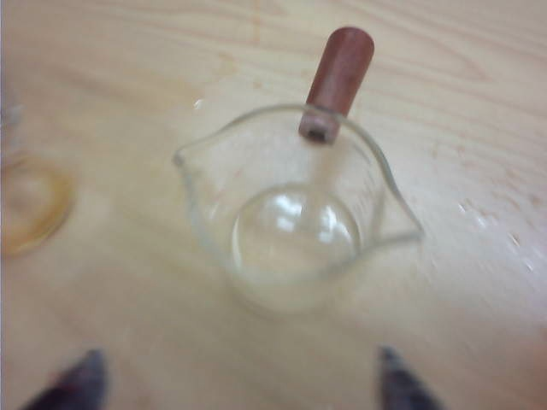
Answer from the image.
How far from the camera would you say point <497, 325> is? (in inches) ~5.8 inches
distance from camera to point <239, 256>? (in inches) ~6.4 inches
closest to cam between point <278, 334> and point <412, 38>? point <278, 334>
Would point <489, 252> be more than 3 inches from the camera in this shot? yes
Checking: how far is point <197, 79> from my camera right now? (in inches) ~7.9 inches
Find the distance between point <450, 168> and the camera. (in inches) ~6.8 inches
